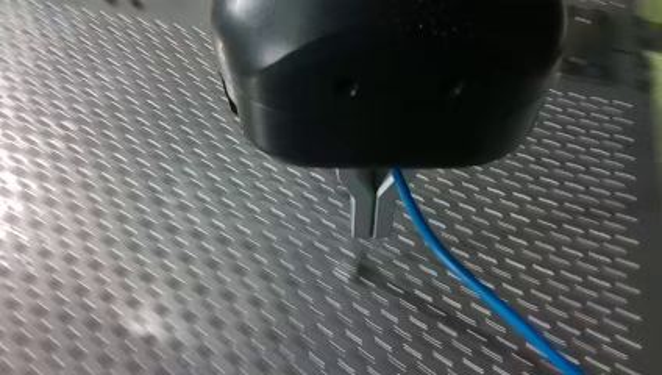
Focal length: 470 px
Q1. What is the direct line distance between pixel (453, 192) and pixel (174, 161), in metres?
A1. 0.225 metres

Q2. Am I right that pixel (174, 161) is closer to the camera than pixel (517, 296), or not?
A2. nope

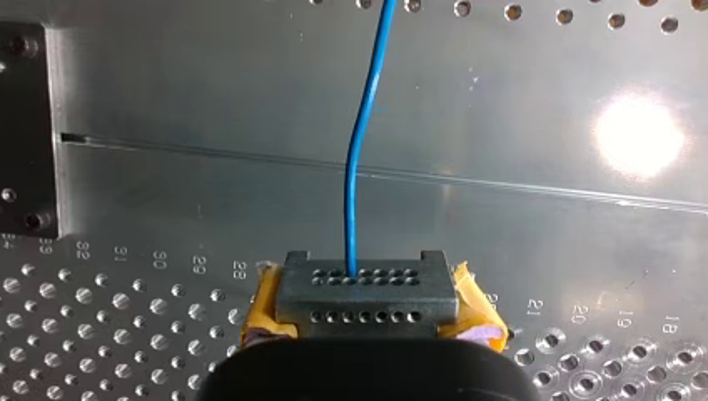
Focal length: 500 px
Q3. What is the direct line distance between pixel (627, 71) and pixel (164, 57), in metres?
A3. 0.194 metres

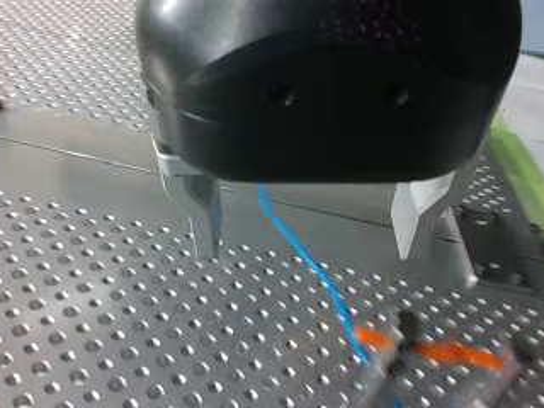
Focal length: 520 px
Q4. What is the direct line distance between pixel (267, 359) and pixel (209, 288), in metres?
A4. 0.064 metres

